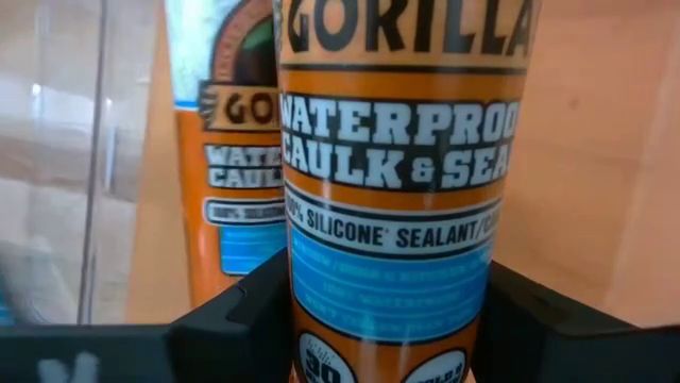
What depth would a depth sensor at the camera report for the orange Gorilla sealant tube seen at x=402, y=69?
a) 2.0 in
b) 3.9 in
a
